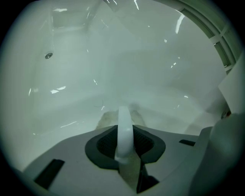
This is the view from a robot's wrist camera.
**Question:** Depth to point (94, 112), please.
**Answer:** roughly 25.9 cm

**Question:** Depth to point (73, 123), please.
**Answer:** roughly 20.2 cm

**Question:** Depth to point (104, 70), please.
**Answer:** roughly 28.3 cm

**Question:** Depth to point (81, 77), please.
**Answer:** roughly 27.7 cm

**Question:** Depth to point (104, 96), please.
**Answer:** roughly 29.7 cm

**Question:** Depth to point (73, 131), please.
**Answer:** roughly 18.9 cm

